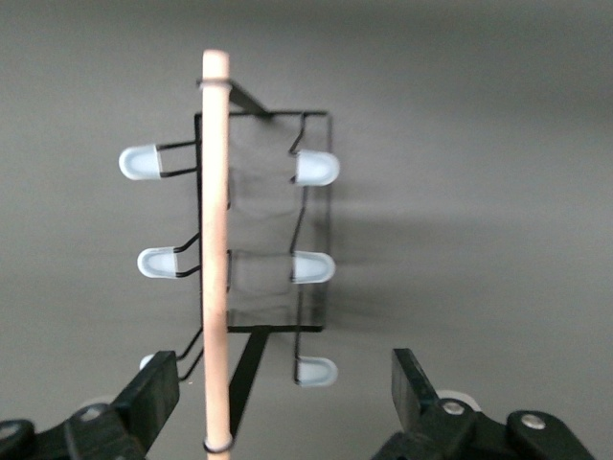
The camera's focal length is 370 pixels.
Operator: Taking depth into account, what's the distance between the point at 26,87 and the point at 597,438? Measure in m.
Robot: 0.708 meters
Operator: Distance of the point at 69,250 from the lens? Measure in m.
Robot: 0.389 meters
Operator: What is the depth value of the point at 218,93? Measure in m.
Robot: 0.187 meters
Operator: For this photo, is the point at 520,89 or the point at 597,438 closer to the camera?
Robot: The point at 520,89
Operator: How far is the point at 254,421 from me, looking through this camera? Measure in m.
Robot: 0.421 meters
Operator: Find out if the point at 26,87 is farther than 0.6 meters from the camera
Robot: Nope
Operator: Give me the range from the camera to the point at 148,102. Measure in m.
Robot: 0.360 meters
